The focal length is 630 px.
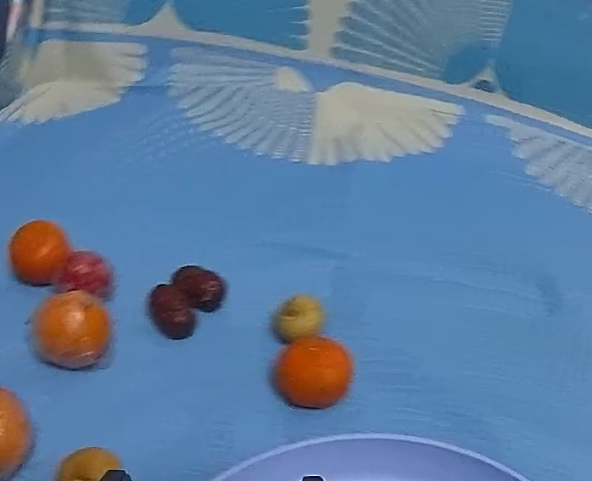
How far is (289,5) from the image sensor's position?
1.854ft

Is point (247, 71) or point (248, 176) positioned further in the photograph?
point (247, 71)

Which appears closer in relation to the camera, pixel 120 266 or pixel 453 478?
pixel 453 478

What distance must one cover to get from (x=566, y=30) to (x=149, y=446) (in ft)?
1.636

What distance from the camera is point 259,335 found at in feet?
1.123

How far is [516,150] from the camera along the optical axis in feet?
1.716

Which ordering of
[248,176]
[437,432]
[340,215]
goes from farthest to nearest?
[248,176] > [340,215] > [437,432]

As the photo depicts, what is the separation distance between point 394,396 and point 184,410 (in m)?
0.105

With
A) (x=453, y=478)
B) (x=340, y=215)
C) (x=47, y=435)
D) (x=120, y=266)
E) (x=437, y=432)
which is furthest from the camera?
(x=340, y=215)

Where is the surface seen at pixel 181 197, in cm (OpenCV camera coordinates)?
(-7.9, -3.1, 44.3)

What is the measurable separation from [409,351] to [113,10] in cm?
44.1

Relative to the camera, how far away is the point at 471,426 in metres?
0.298

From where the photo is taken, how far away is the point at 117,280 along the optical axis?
0.369 meters

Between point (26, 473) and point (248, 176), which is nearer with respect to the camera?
point (26, 473)

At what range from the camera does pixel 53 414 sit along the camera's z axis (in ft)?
0.927

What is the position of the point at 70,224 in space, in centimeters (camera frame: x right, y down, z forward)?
(-15.0, -1.3, 40.8)

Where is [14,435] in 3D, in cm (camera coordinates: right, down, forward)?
(-12.1, 8.3, 24.7)

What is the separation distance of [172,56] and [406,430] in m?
0.437

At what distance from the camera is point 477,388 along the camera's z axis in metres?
0.320

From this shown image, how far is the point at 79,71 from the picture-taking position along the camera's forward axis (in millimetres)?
596

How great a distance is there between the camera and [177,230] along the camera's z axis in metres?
0.411

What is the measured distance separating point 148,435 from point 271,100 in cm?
35.6

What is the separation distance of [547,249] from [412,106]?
196 mm
